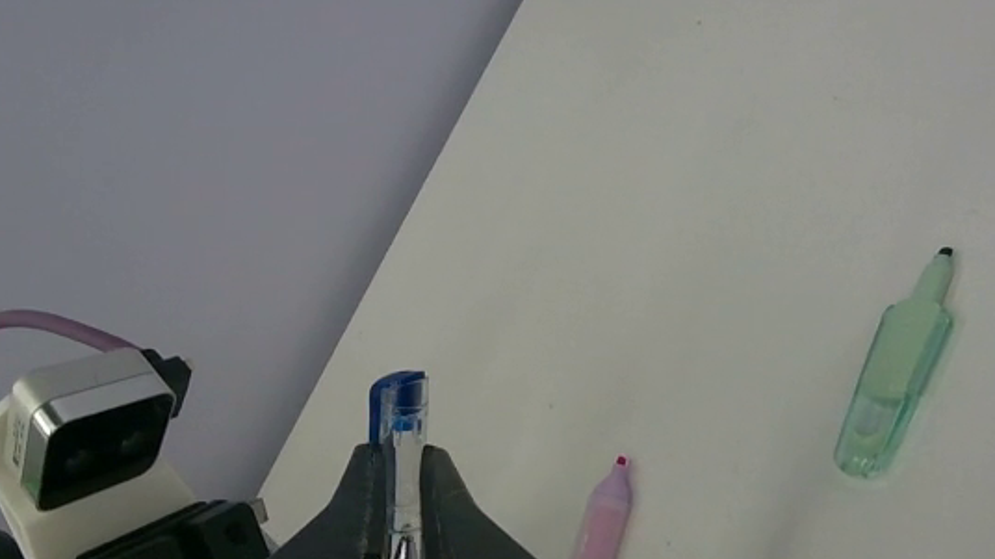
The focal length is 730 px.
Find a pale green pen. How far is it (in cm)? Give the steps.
Location: (916, 325)
Endpoints: (850, 474), (950, 247)
Span in the image = √((950 − 850)² + (474 − 247)²) = 248 px
Real span ≈ 11.8 cm
Distance from the camera = focal length × real span / span in the image = 730 × 11.8 / 248 = 34.7 cm
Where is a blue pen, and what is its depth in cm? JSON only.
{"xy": [400, 392], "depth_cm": 15.3}
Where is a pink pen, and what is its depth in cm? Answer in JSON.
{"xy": [606, 513], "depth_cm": 40.1}
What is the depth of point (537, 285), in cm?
54.2
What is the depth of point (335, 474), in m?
0.629
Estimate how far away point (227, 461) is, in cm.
72.5
